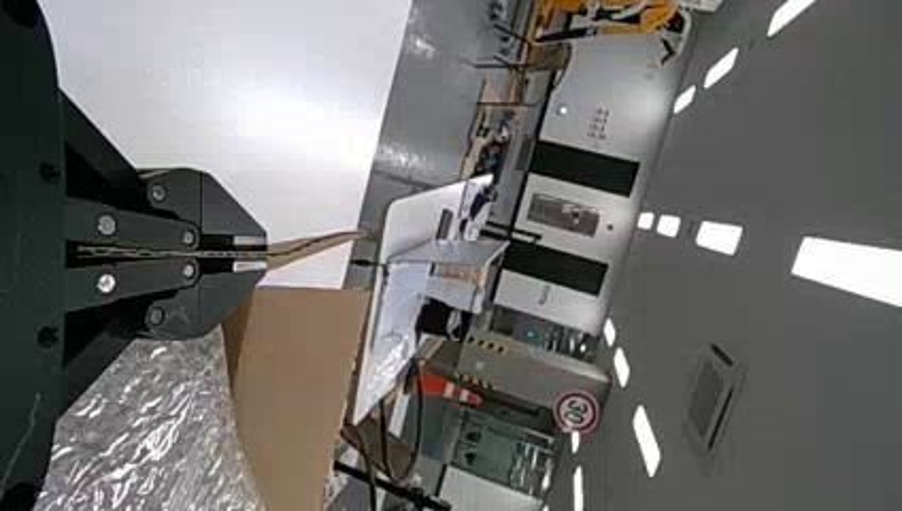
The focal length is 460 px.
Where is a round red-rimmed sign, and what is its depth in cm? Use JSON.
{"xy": [577, 411], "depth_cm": 481.5}
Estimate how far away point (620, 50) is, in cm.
971.5
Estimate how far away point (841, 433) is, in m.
2.330
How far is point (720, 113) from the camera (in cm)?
630.7
